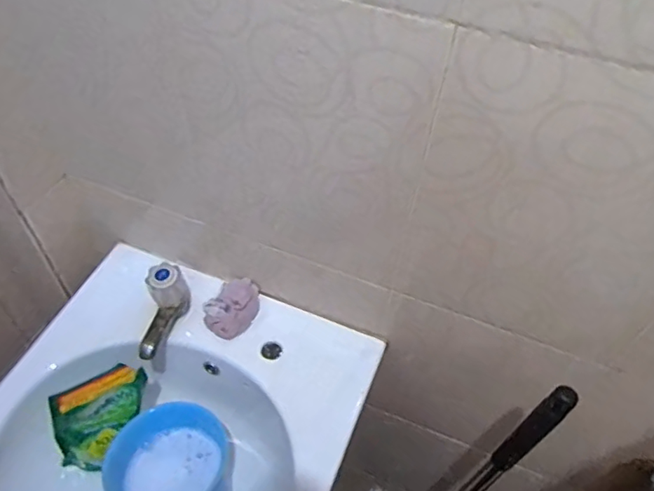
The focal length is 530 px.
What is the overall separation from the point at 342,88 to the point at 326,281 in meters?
0.288

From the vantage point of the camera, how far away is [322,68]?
439 mm

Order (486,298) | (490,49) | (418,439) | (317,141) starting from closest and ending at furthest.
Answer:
(490,49), (317,141), (486,298), (418,439)

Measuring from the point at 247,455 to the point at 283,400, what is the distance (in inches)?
4.11

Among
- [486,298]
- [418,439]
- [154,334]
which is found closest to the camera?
[486,298]

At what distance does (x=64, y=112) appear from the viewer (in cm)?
62.9

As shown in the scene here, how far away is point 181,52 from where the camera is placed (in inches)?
19.23

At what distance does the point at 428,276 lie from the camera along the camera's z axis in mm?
587

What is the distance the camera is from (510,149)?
42.8 centimetres

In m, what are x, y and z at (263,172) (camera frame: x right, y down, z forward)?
(-0.067, -0.077, 0.563)

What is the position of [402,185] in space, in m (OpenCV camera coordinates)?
(0.072, -0.057, 0.503)

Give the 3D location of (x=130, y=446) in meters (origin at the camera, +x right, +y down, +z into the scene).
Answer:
(-0.233, 0.238, 0.627)

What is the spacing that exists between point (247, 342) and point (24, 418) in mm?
284

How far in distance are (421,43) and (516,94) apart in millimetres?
80

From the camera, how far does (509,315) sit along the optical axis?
1.908ft

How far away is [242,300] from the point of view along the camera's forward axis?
2.264 ft

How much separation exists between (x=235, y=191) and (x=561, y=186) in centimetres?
34.1

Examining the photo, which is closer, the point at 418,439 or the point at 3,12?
the point at 3,12

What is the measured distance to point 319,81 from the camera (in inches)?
17.65

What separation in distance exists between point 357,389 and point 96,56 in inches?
18.83

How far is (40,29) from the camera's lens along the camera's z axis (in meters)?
0.542

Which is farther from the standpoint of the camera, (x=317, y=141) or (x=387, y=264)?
(x=387, y=264)
